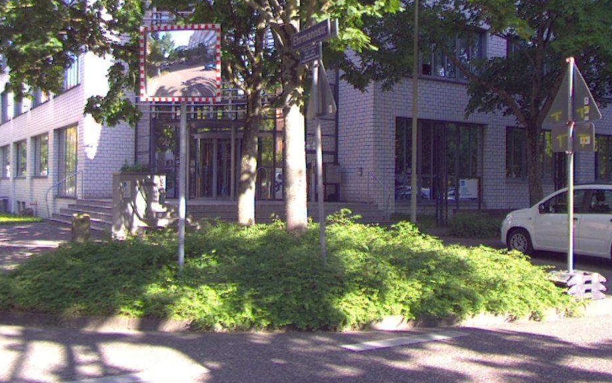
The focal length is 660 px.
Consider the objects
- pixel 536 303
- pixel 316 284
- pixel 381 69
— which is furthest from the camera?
pixel 381 69

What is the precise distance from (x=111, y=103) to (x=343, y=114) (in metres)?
10.0

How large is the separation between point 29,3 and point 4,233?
729cm

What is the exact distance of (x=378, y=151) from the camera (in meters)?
22.8

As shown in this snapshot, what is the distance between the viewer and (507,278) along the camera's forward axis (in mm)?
8266

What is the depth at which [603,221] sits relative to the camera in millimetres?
12357

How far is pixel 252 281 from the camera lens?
7.42m

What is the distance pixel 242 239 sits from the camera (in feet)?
28.8

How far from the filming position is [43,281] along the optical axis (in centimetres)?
764

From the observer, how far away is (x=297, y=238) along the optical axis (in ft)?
30.5

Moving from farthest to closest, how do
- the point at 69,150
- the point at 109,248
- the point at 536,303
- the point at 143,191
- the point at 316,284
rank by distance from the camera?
1. the point at 69,150
2. the point at 143,191
3. the point at 109,248
4. the point at 536,303
5. the point at 316,284

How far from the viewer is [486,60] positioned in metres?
21.7

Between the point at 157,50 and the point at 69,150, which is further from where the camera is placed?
the point at 69,150

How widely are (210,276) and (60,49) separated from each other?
10.7 metres

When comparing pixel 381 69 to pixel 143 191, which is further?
pixel 381 69

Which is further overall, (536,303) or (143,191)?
(143,191)

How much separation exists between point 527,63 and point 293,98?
11216 millimetres

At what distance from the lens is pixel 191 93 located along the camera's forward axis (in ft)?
26.9

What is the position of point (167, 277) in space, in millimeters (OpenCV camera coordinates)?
(-1674, 990, 7857)

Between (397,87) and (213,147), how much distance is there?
22.3ft

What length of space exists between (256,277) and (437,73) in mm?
18294

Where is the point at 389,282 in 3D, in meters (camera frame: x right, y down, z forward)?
(0.94, 1.01, 7.67)

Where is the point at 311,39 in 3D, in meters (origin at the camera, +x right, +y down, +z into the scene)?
(0.05, -1.76, 7.89)
